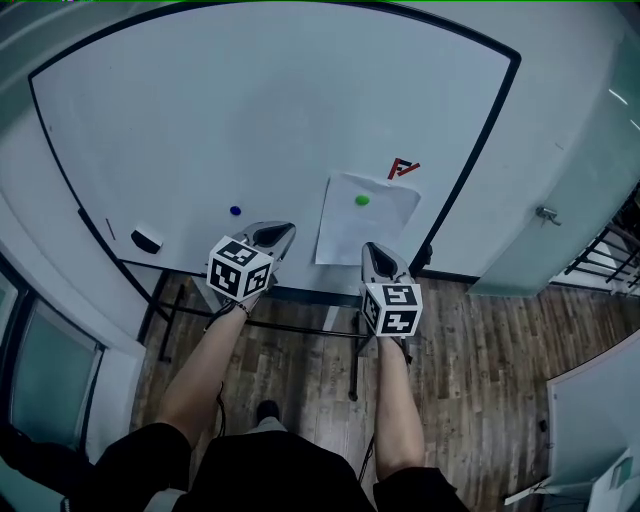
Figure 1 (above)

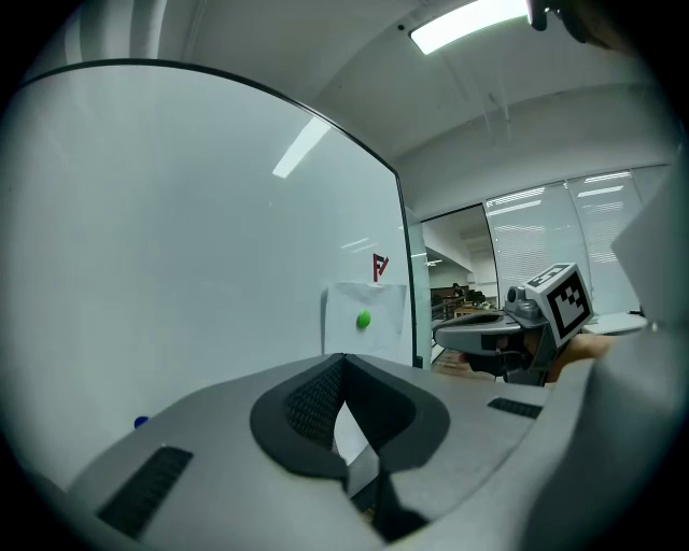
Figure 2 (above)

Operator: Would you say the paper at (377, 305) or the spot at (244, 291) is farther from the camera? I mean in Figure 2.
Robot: The paper at (377, 305)
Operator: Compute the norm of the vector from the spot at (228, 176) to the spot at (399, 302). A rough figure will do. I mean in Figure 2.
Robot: Approximately 16 inches
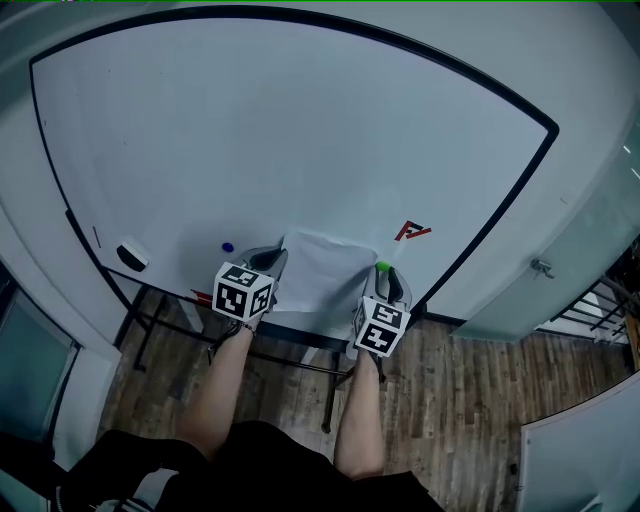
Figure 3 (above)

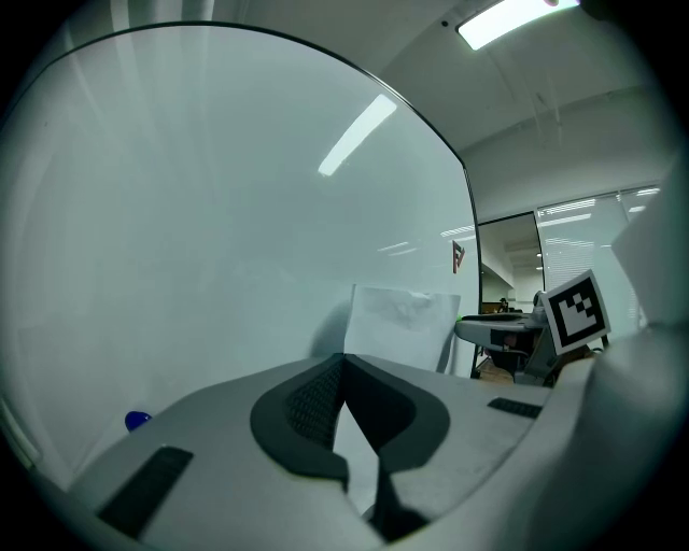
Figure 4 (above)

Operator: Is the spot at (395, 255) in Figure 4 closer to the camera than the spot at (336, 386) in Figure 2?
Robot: Nope
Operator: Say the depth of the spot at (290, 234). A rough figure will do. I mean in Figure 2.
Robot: Approximately 8 inches
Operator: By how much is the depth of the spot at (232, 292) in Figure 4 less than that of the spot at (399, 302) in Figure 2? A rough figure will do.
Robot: 12 inches
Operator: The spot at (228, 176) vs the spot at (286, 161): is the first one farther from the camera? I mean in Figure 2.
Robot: Nope
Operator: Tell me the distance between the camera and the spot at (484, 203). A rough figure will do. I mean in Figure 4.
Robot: Approximately 68 inches
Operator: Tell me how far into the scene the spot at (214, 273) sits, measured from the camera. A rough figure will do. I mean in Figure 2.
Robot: Approximately 6 inches
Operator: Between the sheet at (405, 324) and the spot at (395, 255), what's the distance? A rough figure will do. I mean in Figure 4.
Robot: Approximately 3 inches
